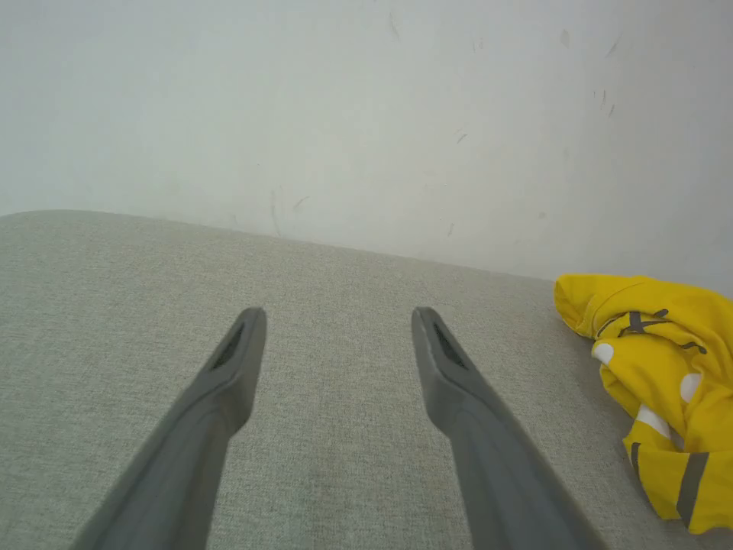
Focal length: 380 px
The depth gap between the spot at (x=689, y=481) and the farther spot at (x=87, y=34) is 0.24 m.
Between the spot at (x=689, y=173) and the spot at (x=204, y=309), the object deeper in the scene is the spot at (x=689, y=173).
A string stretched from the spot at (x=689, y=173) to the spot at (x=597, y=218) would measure 0.13 m.
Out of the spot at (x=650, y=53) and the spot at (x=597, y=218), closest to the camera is the spot at (x=650, y=53).
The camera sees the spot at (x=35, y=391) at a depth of 0.20 m.
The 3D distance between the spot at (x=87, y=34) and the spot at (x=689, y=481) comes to 0.67 m.
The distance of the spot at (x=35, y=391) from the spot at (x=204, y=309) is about 0.11 m.
